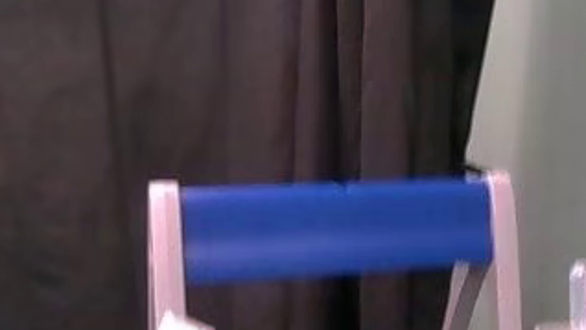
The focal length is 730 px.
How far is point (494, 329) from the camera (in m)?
0.615
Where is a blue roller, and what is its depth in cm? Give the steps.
Location: (286, 231)
Edges: (184, 235), (489, 226)
Apparent size = sqrt((489 - 184)^2 + (235 - 226)^2) = 305 px
Physical size ≈ 25.6 cm
Distance from the camera = focal length * physical size / apparent size = 730 * 25.6 / 305 = 61.3 cm
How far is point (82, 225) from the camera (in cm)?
127.2
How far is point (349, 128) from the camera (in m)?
1.032
